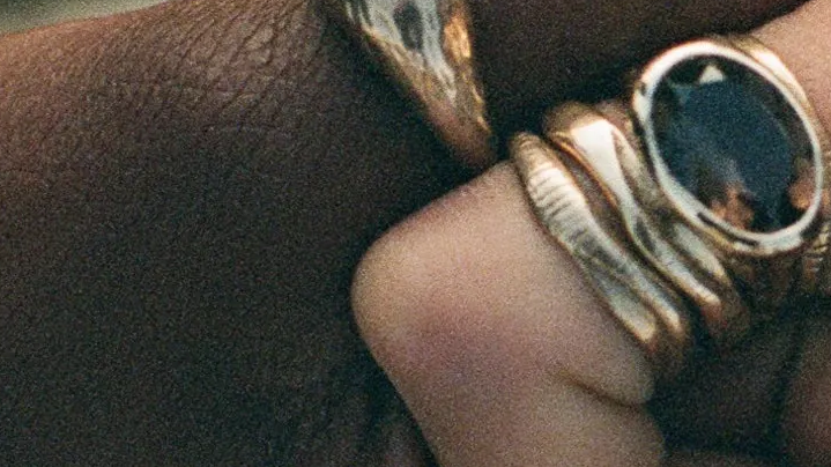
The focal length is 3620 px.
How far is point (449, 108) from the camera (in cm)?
35.2
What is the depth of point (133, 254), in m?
0.35
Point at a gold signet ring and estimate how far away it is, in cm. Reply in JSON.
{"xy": [405, 8], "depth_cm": 34.8}
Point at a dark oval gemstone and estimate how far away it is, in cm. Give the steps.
Location: (734, 143)
Opposite edges: (665, 69), (802, 219)
Size in the image = sqrt((802 - 665)^2 + (219 - 69)^2) = 203 px
Physical size ≈ 2.0 cm
Distance from the camera = focal length * physical size / size in the image = 3620 * 2.0 / 203 = 35.7 cm
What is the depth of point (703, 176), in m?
0.35
